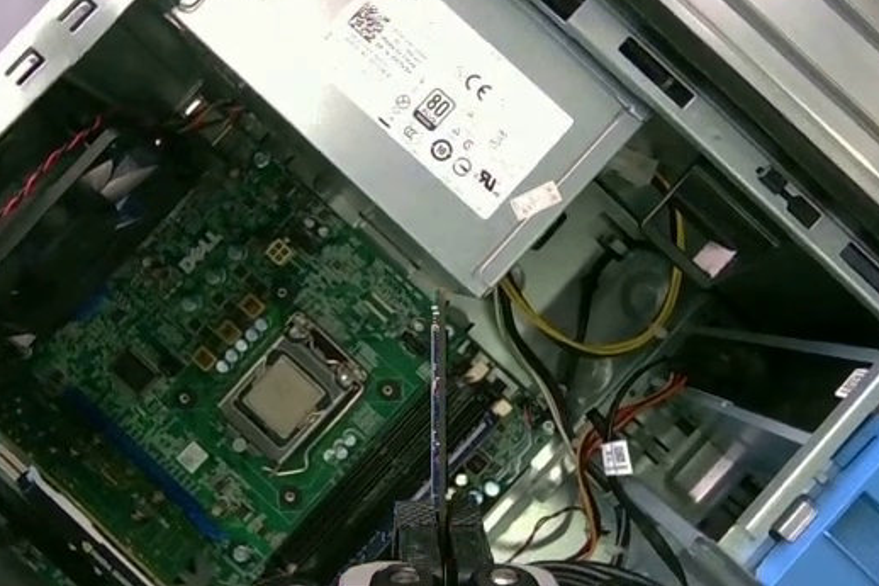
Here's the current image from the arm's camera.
How wide is the CPU socket at pixel 297,388, for grasping purposes? (Unit: cm) -> About 6.6 cm
